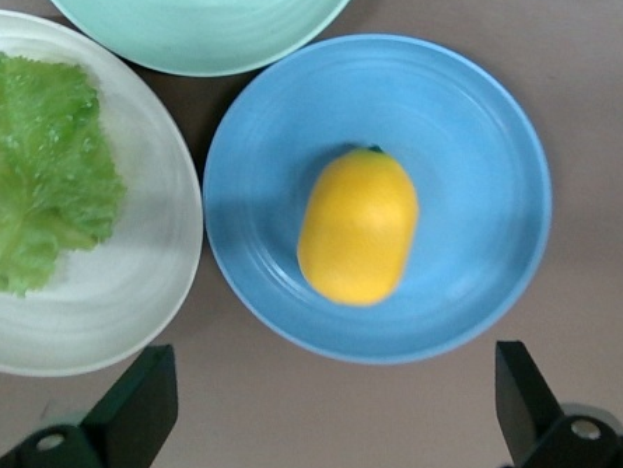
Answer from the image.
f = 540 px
(1) Camera-to-blue plate seen at (398, 93) range? (in millimeters)
Solution: The depth is 308 mm.
(2) What vertical jog, in the gripper frame, puts the fingertips in line with the lettuce seen at (18, 170)? (in millimeters)
Solution: That's 36 mm up, gripper frame.
(3) left or right of the jaws: the blue plate seen at (398, 93)
Solution: Confirmed: right.
(4) I need the approach-axis distance from the fingertips to the lettuce seen at (18, 170). (in millimeters)
Solution: Looks like 136 mm.
(5) How far must you still advance to be level with the lemon seen at (360, 219)? (in millimeters)
Solution: Roughly 112 mm ahead of the tips.
(6) How far left/right must the TCP travel to sit in line with the lettuce seen at (18, 170)? (in millimeters)
Solution: Around 180 mm left.
(7) Are you pointing at the lemon seen at (360, 219) closely enough that the miss is under 30 mm?
Solution: yep
